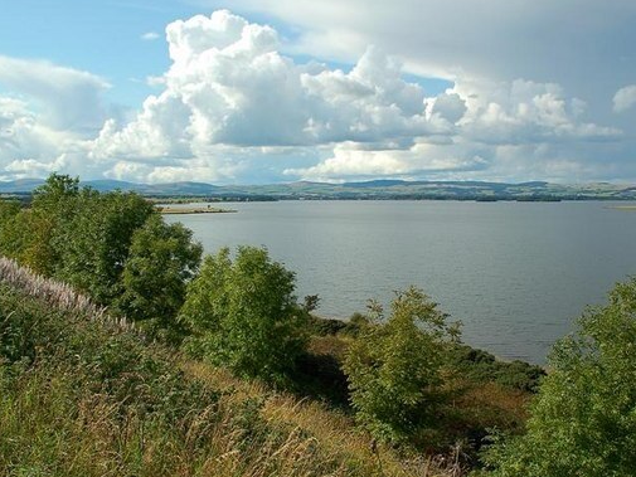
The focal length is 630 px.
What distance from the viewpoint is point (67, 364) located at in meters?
6.73

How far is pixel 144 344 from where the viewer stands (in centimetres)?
943

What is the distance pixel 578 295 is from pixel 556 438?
46668 millimetres

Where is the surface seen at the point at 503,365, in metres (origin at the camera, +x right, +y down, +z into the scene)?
(12.53, 8.61, 42.08)

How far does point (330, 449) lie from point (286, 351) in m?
29.4

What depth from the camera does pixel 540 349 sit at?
45.1 m

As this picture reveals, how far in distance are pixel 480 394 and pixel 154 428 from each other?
36.7 metres

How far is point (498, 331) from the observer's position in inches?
1970

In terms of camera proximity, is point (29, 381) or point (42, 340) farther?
point (42, 340)

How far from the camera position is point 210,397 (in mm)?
7238

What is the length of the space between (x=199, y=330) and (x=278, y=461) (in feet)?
110

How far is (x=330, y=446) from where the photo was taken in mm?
7538

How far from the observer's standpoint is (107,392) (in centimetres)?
648

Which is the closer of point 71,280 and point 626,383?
point 626,383

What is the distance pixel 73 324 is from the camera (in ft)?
28.2

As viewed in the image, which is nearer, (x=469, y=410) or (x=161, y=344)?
(x=161, y=344)

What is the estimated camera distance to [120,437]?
5.31m

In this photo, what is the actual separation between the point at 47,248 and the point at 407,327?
106ft

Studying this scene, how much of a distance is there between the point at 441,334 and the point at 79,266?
2650 cm

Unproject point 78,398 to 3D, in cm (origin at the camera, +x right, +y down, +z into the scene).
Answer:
(-225, 150, 595)

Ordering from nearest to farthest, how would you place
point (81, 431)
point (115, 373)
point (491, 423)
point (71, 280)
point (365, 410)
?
point (81, 431), point (115, 373), point (365, 410), point (491, 423), point (71, 280)

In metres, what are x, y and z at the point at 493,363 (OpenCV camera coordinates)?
(12.03, 8.57, 42.75)

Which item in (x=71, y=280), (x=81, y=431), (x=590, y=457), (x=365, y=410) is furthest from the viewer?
(x=71, y=280)
